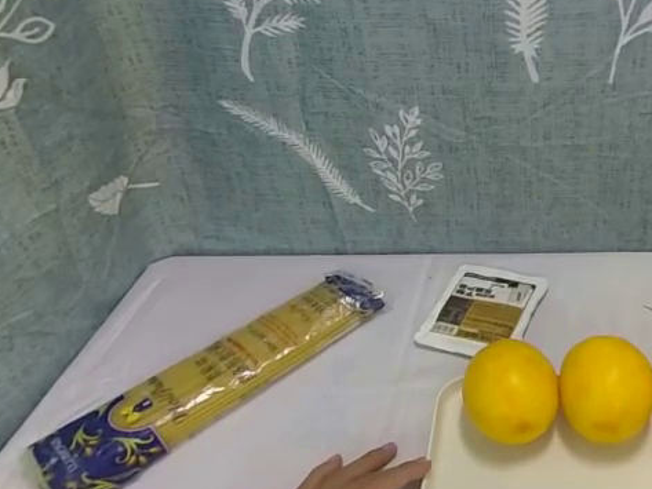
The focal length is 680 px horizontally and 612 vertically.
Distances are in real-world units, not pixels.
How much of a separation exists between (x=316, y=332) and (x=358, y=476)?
166mm

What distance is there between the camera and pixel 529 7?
526 millimetres

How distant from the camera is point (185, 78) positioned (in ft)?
2.278

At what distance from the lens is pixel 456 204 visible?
0.701 m

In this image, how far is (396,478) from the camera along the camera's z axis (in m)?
0.528

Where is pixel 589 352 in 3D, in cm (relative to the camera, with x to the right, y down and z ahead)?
(20.3, 9.8, 52.0)

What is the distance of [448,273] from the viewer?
2.388ft

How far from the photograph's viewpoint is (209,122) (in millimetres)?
713

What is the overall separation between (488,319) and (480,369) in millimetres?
110

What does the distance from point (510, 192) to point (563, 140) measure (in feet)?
0.289

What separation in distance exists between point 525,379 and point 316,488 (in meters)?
0.171

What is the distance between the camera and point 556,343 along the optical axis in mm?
607

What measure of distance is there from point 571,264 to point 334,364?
270 millimetres

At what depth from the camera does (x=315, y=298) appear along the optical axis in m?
0.703

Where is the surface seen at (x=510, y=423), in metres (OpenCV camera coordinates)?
(0.136, 0.149, 0.517)

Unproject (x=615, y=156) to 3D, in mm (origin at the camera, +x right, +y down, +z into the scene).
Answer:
(273, -90, 614)

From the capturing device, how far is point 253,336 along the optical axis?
67.8 centimetres
